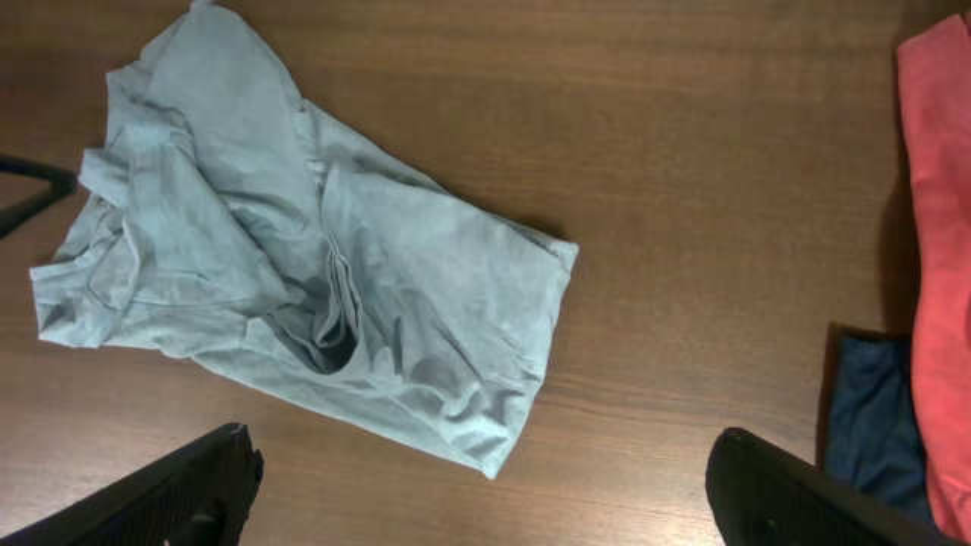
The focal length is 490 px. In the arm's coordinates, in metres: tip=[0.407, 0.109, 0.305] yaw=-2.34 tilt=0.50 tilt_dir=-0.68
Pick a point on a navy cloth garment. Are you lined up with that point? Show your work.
Navy cloth garment: at (874, 446)
Where the gripper would land: (502, 343)
Gap right in the picture ~ 0.284 m
Gap up in the picture ~ -0.078 m
Picture right, in the arm's axes = (cos(yaw), sin(yaw)) = (cos(-2.34), sin(-2.34)) = (-0.696, -0.718)
Picture up, in the arm's axes = (-sin(yaw), cos(yaw)) = (0.718, -0.696)
Move = gap right * picture right + gap up * picture up = 0.284 * (-0.696, -0.718) + (-0.078) * (0.718, -0.696) = (-0.254, -0.150) m
Target = tip + move = (0.407, 0.109) + (-0.254, -0.150) = (0.153, -0.041) m
Length of the move = sqrt((-0.254)**2 + (-0.150)**2) = 0.295 m
Lined up (within 0.02 m)? 0.295 >= 0.02, so no
